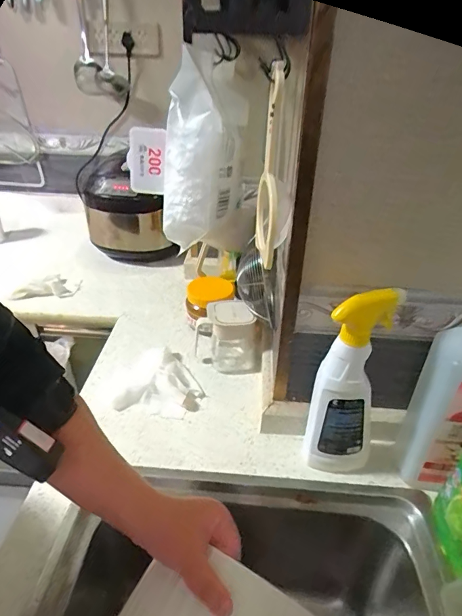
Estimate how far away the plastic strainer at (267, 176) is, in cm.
44.9
